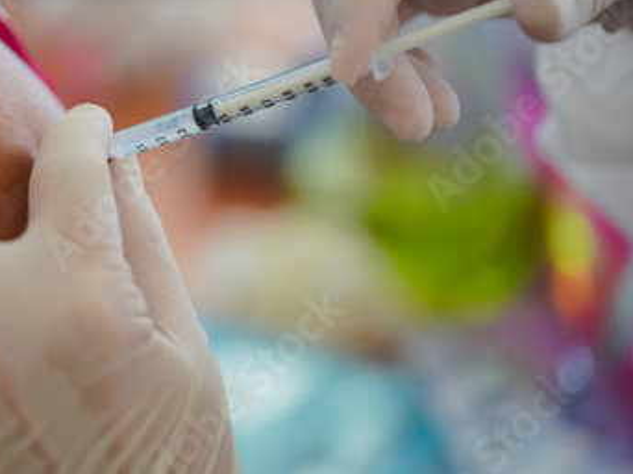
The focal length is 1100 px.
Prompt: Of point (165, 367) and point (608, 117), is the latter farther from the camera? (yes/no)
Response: Yes

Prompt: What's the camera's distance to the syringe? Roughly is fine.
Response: 26 cm

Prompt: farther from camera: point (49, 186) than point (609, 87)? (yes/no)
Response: No

